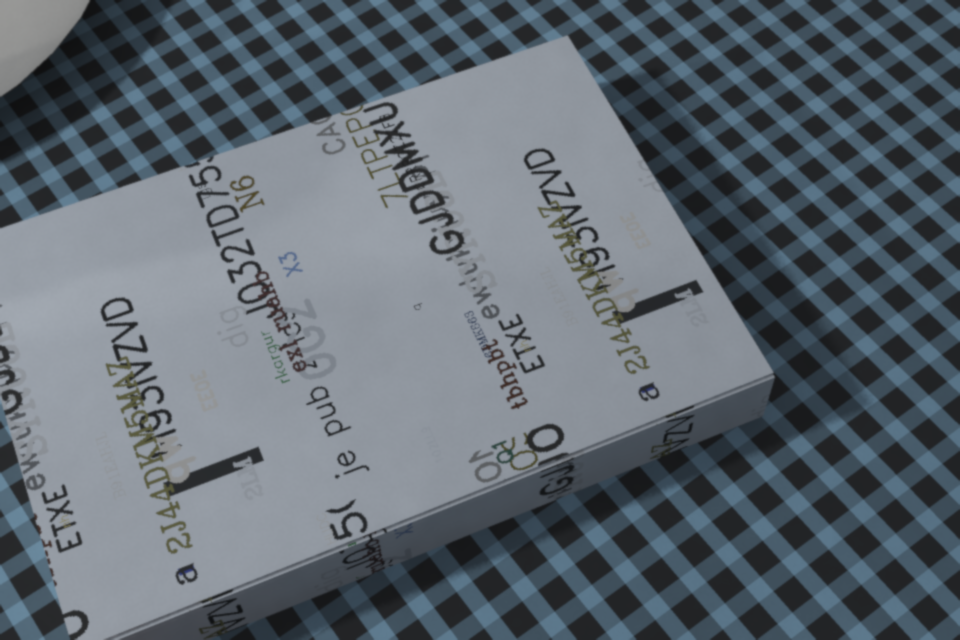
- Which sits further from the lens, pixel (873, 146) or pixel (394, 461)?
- Looks like pixel (873, 146).
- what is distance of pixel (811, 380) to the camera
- Somewhere near 41.5 centimetres.
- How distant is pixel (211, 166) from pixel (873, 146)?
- Looks like 20.2 centimetres.
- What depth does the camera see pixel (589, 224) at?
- 41.6 centimetres or so.
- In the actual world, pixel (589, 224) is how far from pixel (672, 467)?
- Straight line: 7.2 centimetres.
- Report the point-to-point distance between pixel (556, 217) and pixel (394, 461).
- roughly 8.7 centimetres
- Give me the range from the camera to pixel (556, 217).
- 41.8 centimetres or so.
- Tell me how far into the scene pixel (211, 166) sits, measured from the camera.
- About 43.0 centimetres.
